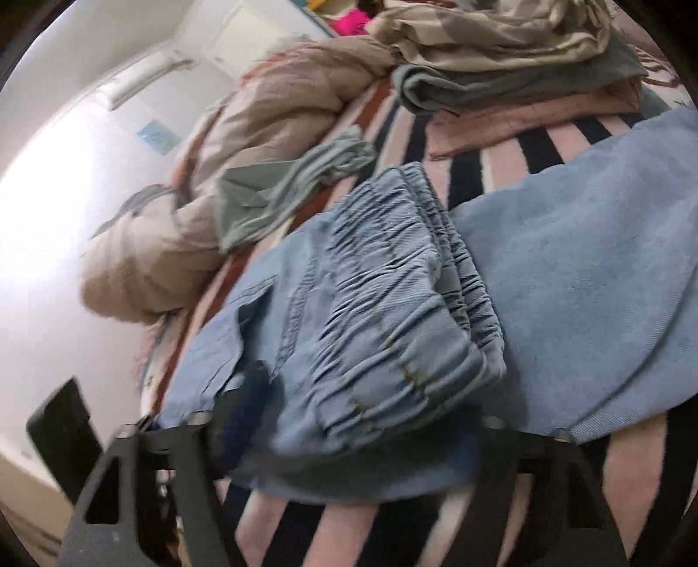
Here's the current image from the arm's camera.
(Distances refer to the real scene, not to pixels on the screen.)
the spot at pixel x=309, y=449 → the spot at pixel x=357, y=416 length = 2 cm
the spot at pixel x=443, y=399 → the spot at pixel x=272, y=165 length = 52 cm
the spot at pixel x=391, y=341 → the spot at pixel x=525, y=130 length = 24 cm
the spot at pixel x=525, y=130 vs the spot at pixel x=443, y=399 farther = the spot at pixel x=525, y=130
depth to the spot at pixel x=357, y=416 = 7 cm
